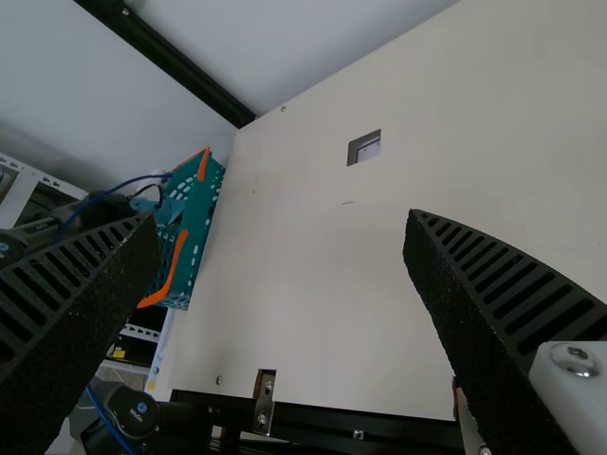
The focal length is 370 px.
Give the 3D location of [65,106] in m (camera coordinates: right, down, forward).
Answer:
(-0.663, -0.335, 1.025)

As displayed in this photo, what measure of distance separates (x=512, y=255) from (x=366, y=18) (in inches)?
28.35

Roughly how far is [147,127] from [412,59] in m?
0.78

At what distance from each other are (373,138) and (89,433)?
22.36 inches

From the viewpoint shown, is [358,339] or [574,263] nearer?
[574,263]

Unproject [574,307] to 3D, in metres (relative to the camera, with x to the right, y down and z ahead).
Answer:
(0.054, 0.016, 0.073)

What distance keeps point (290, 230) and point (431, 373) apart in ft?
1.07

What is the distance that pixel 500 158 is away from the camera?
0.43 metres

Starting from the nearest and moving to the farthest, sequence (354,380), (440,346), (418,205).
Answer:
1. (440,346)
2. (354,380)
3. (418,205)

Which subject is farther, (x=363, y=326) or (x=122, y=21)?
(x=122, y=21)

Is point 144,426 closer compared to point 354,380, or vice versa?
point 354,380

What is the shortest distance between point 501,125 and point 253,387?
1.568 feet

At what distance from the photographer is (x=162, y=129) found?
41.88 inches

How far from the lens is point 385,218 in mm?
503

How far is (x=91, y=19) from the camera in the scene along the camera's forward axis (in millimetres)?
772

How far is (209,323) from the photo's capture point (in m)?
0.67

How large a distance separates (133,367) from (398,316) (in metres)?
1.56

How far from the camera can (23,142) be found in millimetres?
1212

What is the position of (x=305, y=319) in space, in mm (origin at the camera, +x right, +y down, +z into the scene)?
(2, 130, 523)

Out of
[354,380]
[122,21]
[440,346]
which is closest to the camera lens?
[440,346]

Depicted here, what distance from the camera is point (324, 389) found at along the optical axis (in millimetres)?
455

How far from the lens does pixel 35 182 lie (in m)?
1.15

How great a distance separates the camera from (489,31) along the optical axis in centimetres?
51.8
